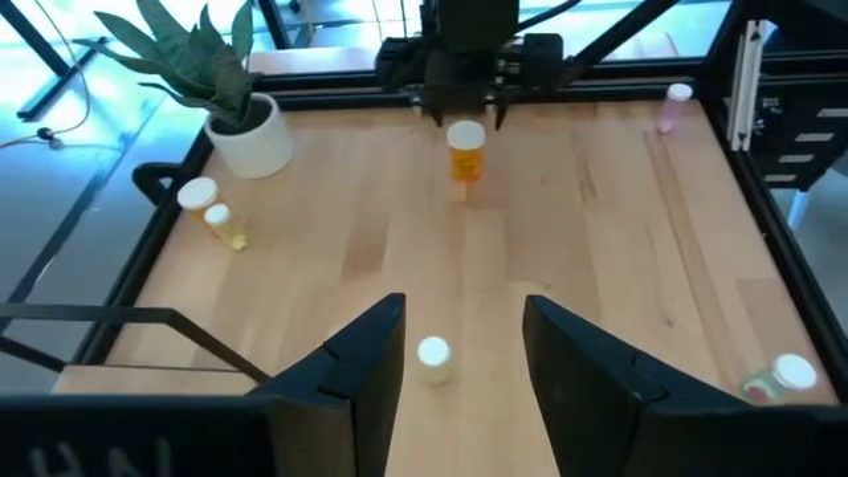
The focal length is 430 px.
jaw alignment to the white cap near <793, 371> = 27.2 cm to the right, 15.1 cm down
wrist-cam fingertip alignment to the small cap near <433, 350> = 0.5 cm to the left, 15.7 cm down
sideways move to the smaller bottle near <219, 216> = 24.5 cm to the left
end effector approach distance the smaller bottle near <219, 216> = 36.4 cm
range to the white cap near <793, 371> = 32.8 cm
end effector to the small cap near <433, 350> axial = 21.7 cm
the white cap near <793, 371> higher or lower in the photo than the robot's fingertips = lower
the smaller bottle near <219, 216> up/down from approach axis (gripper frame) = 8.1 cm down
